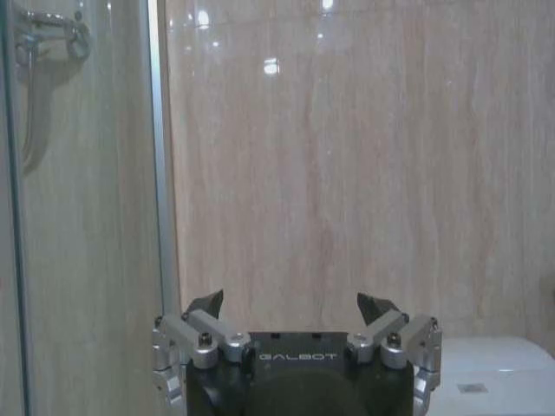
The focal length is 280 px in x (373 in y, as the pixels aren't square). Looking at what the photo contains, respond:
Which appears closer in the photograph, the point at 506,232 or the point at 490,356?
the point at 490,356

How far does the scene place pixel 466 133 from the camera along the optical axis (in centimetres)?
69.1

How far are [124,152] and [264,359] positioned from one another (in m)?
0.69

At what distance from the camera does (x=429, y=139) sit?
69.4cm

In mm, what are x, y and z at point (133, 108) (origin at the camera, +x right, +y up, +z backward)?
(-356, 190, -689)

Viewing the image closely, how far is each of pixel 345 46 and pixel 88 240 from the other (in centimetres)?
71.4

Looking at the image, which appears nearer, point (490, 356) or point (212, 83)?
point (490, 356)

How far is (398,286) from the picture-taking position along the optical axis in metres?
0.71

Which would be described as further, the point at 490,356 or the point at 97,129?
the point at 97,129

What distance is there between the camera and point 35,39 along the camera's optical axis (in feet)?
2.05

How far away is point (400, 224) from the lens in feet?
2.31

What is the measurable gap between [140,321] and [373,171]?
62.1 cm

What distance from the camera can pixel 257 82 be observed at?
0.71 metres

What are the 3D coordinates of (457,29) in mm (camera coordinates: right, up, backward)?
(434, 337, -687)

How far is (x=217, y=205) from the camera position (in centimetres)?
71.9

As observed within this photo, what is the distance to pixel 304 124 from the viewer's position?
0.70m

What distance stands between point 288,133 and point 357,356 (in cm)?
61.0

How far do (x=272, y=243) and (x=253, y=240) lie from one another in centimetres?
4.8

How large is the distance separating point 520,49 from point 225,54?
726 millimetres

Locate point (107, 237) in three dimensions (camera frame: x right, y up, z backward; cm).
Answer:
(-40.9, -4.4, -67.3)

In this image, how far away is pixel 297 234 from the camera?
0.71 metres
